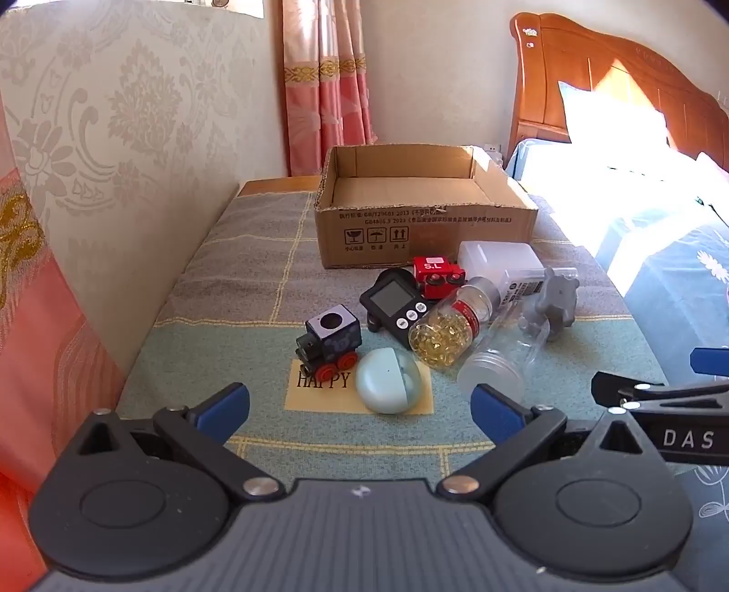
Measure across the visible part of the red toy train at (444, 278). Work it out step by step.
Physical size ≈ 5.2 cm
Edges: (414, 278), (464, 278)
Size in the image = 464 - 414 = 50 px
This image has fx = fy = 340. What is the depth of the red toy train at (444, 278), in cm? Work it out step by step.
Distance from the camera = focal length * physical size / size in the image = 340 * 5.2 / 50 = 35.4 cm
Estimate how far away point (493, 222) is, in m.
0.350
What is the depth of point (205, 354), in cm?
30.4
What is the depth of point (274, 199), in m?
0.523
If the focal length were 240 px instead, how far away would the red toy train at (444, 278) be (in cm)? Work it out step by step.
Distance from the camera = focal length * physical size / size in the image = 240 * 5.2 / 50 = 25.0 cm
